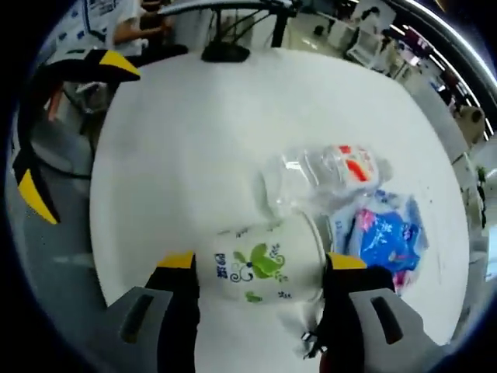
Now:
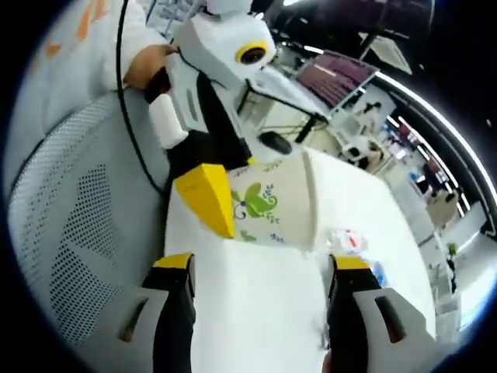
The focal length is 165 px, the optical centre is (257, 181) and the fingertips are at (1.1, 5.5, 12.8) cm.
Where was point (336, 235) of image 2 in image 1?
[327, 159]
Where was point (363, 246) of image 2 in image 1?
[383, 174]
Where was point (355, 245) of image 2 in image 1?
[363, 177]
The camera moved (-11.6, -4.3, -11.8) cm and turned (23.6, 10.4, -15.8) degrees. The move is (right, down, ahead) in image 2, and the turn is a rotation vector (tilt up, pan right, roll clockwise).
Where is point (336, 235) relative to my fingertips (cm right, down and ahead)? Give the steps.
Match in image 1: (327, 159)
Lens distortion: too large to triangulate
Depth by eye ≈ 27.3 cm
Right of the camera ≈ 14.8 cm
Down from the camera ≈ 10.1 cm
From the fingertips = (right, down, depth) - fingertips = (14.8, 10.1, 27.3) - (1.1, 5.5, 12.8) = (13.7, 4.6, 14.5) cm
Is that point where the fingertips would close? no
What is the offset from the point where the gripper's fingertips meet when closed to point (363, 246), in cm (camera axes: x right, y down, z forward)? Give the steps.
Match in image 1: (383, 174)
Lens distortion: too large to triangulate
Depth by eye ≈ 27.3 cm
Right of the camera ≈ 22.2 cm
Down from the camera ≈ 13.7 cm
From the fingertips = (right, down, depth) - fingertips = (22.2, 13.7, 27.3) - (1.1, 5.5, 12.8) = (21.1, 8.2, 14.5) cm
Is that point where the fingertips would close? no
